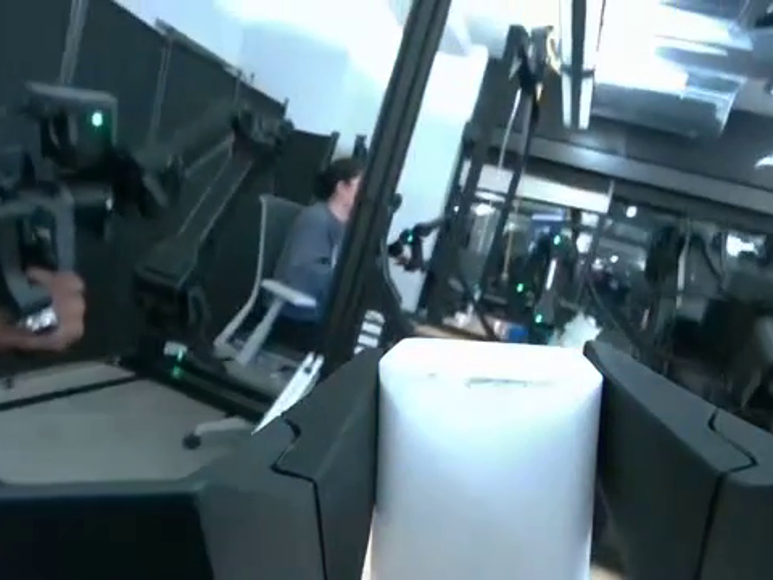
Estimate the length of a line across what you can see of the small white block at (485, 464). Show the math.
Actual size ≈ 3.7 cm
Opposite edges: (379, 457), (594, 472)
Apparent size = √((594 − 379)² + (472 − 457)²) = 216 px
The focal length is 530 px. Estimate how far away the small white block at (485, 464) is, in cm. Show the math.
Distance = focal length × actual size / apparent size = 530 × 3.7 / 216 = 9.1 cm
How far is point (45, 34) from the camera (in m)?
2.161
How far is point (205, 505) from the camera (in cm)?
4.0
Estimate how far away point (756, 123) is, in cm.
378.9
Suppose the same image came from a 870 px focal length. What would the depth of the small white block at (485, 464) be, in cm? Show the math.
Distance = focal length × actual size / apparent size = 870 × 3.7 / 216 = 14.9 cm
